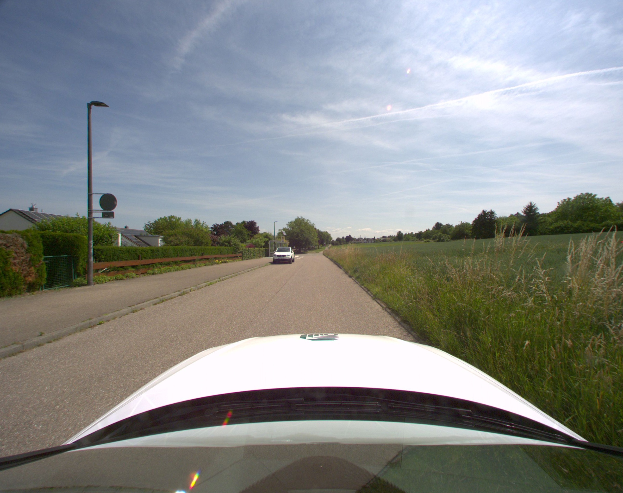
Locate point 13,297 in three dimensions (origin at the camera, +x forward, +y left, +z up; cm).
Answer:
(614, 797, -136)

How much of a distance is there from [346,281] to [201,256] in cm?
1132

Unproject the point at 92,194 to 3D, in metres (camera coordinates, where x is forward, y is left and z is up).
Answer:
(8.00, 7.66, 1.71)

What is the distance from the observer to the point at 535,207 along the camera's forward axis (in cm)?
7323

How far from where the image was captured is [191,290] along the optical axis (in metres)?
8.08

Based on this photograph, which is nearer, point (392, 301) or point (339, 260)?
point (392, 301)

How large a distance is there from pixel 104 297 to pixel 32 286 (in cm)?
220

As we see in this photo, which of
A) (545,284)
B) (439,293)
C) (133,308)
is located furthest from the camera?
(133,308)

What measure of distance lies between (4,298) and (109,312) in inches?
142

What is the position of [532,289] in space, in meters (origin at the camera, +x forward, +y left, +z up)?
(2.53, -2.36, -0.47)

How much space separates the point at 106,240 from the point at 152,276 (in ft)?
8.87

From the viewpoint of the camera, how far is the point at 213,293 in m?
7.82

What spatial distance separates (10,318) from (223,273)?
7.91 meters

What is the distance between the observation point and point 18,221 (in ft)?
77.7

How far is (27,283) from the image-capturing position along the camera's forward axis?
21.4 feet

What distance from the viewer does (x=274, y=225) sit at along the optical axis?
4158cm

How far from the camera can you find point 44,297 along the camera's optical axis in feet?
20.3

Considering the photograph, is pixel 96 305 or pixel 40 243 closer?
pixel 96 305

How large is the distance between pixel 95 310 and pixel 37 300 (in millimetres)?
2185

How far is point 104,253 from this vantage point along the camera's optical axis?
896 cm

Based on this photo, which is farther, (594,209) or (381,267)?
(594,209)

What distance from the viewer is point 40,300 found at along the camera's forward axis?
5.92 m

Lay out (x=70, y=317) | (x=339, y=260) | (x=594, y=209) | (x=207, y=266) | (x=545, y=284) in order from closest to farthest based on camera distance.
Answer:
(x=545, y=284)
(x=70, y=317)
(x=207, y=266)
(x=339, y=260)
(x=594, y=209)
